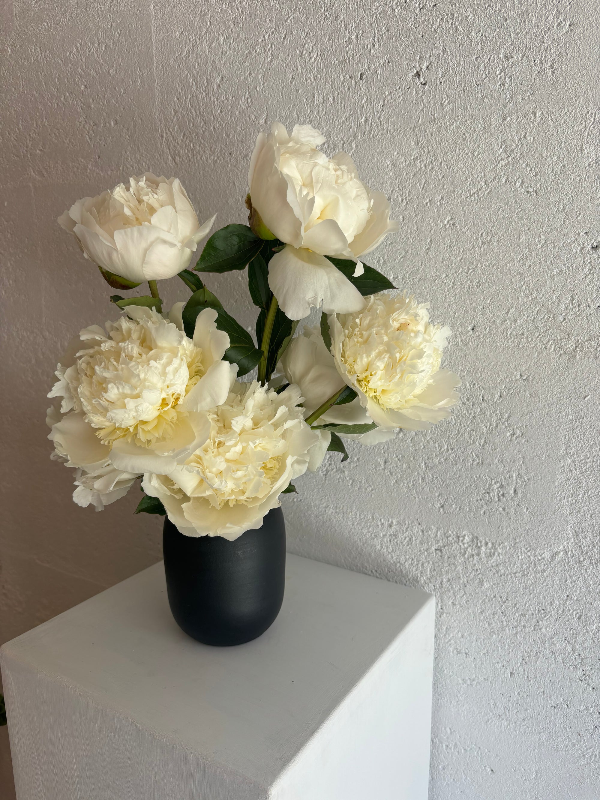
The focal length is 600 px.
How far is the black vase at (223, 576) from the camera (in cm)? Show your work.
Endpoints: (280, 507), (191, 637)
Actual size ≈ 18.8 cm
Size in the image = sqrt((280 - 191)^2 + (637 - 507)^2) = 158 px
Depth = focal length * actual size / size in the image = 600 * 18.8 / 158 = 71.4 cm
